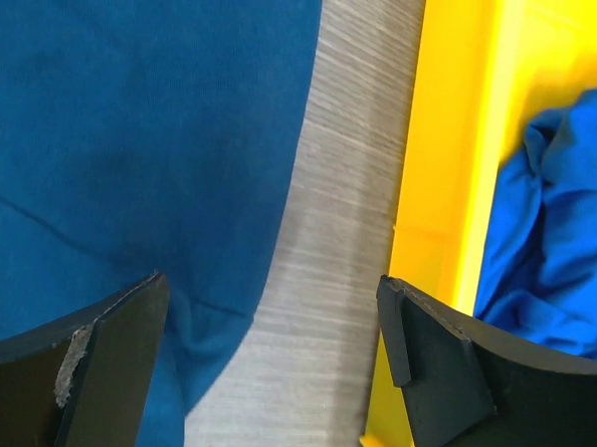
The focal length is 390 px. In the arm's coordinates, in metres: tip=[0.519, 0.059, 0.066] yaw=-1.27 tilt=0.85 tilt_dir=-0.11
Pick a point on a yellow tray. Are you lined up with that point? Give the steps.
Yellow tray: pixel (502, 60)
Spot straight below the gripper: (243, 271)
Offset right in the picture ~ 0.088 m
Offset up in the picture ~ 0.089 m
Picture right, in the arm's axes = (cos(yaw), sin(yaw)) = (cos(-1.27), sin(-1.27)) = (0.296, -0.955)
Picture up, in the arm's axes = (-sin(yaw), cos(yaw)) = (0.955, 0.296)
Move = offset right * picture right + offset up * picture up = 0.088 * (0.296, -0.955) + 0.089 * (0.955, 0.296) = (0.111, -0.058) m
Goal = tip + move = (0.519, 0.059) + (0.111, -0.058) = (0.630, 0.001) m
Length of the move = sqrt(0.111**2 + (-0.058)**2) = 0.125 m
Lined up (within 0.02 m)? 0.125 >= 0.02, so no
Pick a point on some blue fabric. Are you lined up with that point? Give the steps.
Blue fabric: pixel (129, 128)
Spot straight below the gripper: (243, 271)
Offset right in the picture ~ -0.047 m
Offset up in the picture ~ 0.062 m
Picture right, in the arm's axes = (cos(yaw), sin(yaw)) = (cos(-1.27), sin(-1.27)) = (0.296, -0.955)
Picture up, in the arm's axes = (-sin(yaw), cos(yaw)) = (0.955, 0.296)
Move = offset right * picture right + offset up * picture up = -0.047 * (0.296, -0.955) + 0.062 * (0.955, 0.296) = (0.045, 0.063) m
Goal = tip + move = (0.519, 0.059) + (0.045, 0.063) = (0.564, 0.122) m
Length of the move = sqrt(0.045**2 + 0.063**2) = 0.077 m
Lined up (within 0.02 m)? 0.077 >= 0.02, so no
